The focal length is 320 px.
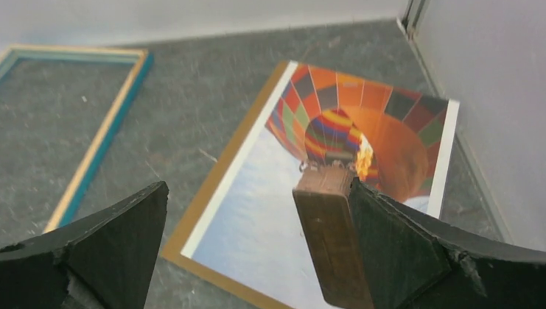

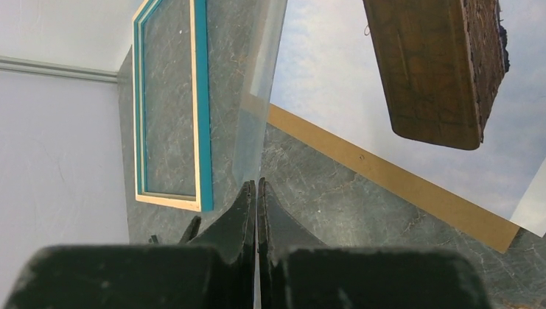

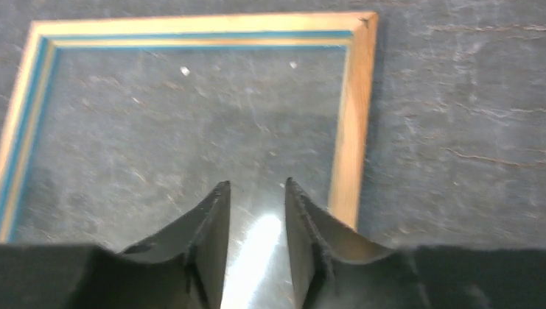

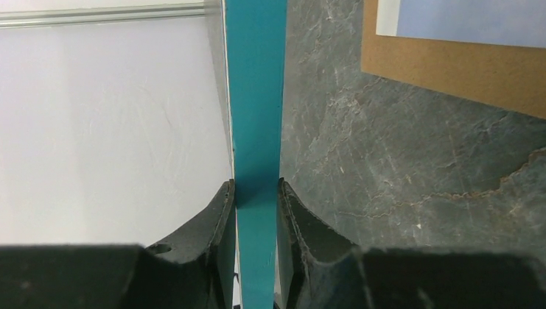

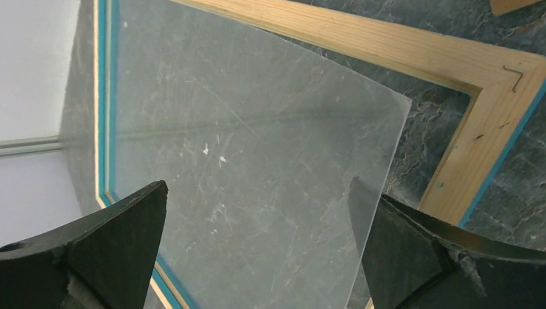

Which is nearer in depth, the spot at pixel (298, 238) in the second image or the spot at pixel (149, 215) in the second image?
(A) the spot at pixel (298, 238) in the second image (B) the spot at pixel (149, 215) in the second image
A
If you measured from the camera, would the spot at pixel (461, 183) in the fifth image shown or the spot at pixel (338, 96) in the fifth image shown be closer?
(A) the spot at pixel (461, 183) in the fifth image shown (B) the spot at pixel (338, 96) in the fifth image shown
A
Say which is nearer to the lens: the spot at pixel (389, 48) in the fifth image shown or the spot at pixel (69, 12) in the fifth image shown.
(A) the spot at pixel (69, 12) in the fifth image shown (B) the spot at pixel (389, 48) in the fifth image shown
B
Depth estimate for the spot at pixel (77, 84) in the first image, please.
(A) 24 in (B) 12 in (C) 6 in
A
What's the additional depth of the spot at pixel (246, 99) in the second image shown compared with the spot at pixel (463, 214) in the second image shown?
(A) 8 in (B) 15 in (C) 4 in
A
